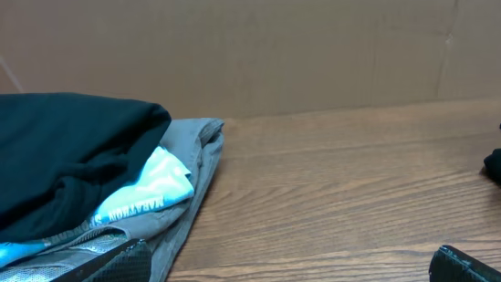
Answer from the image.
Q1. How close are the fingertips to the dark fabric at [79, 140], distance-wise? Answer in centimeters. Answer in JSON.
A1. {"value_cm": 28.1}

